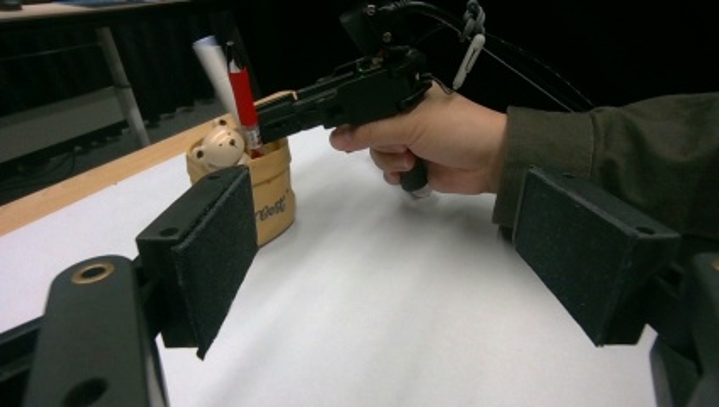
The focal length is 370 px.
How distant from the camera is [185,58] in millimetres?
2284

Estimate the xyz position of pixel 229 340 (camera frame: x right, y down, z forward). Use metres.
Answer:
(-0.080, 0.085, 0.228)

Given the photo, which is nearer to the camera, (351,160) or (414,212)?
(414,212)

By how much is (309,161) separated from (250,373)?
26.4 cm

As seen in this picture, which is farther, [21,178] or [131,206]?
[21,178]

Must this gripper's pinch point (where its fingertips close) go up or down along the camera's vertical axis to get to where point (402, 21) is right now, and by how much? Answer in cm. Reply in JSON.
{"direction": "up", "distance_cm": 11.6}

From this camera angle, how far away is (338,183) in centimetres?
38.6

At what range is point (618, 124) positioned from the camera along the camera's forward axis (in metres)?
0.241

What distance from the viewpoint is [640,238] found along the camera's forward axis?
0.071 metres

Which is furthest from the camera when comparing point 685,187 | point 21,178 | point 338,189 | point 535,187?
point 21,178

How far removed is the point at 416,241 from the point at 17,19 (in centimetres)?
115.9

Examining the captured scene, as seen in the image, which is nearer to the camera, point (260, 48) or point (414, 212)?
point (414, 212)

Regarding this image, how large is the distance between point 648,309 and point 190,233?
0.311 ft

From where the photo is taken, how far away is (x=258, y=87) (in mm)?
1555

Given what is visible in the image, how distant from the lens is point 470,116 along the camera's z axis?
26.1 cm

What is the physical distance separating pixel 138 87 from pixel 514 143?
2366mm

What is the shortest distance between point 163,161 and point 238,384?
35.3 cm

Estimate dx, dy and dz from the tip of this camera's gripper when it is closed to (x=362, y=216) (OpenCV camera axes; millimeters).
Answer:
(-2, 16, 230)

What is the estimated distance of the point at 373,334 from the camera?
0.230 meters

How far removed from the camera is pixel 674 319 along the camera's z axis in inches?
2.69

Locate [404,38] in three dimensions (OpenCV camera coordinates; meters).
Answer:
(0.031, -0.112, 0.248)

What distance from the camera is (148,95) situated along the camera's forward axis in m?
2.145

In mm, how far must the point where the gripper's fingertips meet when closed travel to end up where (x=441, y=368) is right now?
149

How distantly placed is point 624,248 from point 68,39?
227.6 cm

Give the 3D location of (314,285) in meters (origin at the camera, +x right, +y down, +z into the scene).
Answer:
(-0.032, 0.059, 0.266)

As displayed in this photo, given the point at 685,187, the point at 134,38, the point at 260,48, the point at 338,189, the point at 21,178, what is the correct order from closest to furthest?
the point at 685,187
the point at 338,189
the point at 260,48
the point at 21,178
the point at 134,38

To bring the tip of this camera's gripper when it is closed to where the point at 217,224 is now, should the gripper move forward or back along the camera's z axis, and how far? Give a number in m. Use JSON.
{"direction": "back", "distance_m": 0.024}
